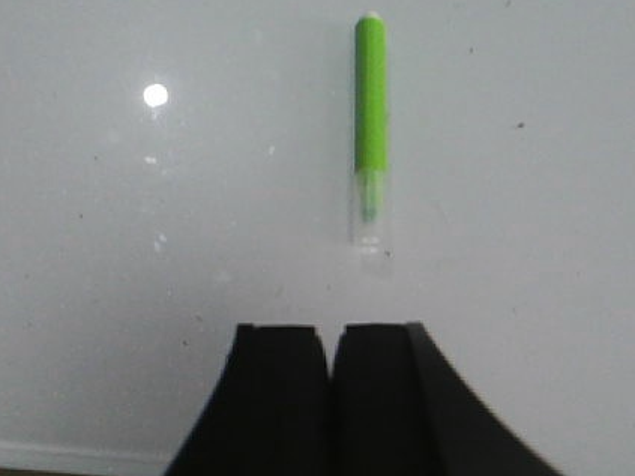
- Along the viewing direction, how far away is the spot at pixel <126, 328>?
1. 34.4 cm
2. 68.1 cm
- 1.
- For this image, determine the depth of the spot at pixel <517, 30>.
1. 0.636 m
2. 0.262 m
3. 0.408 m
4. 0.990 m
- 3.
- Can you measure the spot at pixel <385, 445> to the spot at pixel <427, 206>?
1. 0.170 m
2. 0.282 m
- 2.
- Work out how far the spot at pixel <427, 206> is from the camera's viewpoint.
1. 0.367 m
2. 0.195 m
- 1.
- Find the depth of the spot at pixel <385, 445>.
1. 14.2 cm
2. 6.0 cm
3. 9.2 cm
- 3.
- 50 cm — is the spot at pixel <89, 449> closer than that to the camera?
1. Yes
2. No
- 1.
